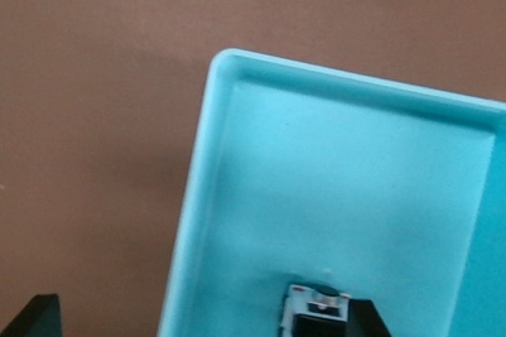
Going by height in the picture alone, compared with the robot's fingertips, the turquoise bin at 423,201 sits higher.
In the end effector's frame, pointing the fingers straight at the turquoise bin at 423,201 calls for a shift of 16.6 cm right and 2.5 cm down.
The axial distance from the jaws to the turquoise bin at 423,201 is 24.0 cm.
